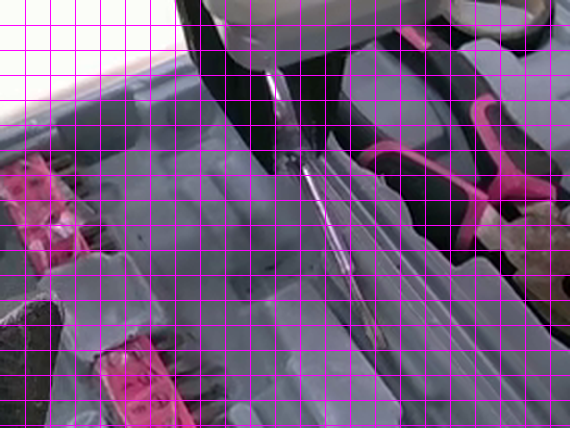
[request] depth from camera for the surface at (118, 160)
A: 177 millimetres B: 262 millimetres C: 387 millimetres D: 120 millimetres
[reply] B
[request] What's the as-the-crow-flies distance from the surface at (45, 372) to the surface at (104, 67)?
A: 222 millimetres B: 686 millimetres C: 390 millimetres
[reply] A
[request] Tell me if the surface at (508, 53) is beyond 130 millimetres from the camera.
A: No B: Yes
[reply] B
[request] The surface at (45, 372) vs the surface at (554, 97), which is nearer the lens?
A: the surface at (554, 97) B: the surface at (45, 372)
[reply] B
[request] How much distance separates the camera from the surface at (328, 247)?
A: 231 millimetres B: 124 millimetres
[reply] A
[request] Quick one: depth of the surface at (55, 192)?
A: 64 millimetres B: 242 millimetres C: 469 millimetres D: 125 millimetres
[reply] B
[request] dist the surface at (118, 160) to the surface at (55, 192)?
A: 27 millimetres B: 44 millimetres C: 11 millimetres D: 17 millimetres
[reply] A
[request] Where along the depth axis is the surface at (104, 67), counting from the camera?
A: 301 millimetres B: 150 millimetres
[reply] A
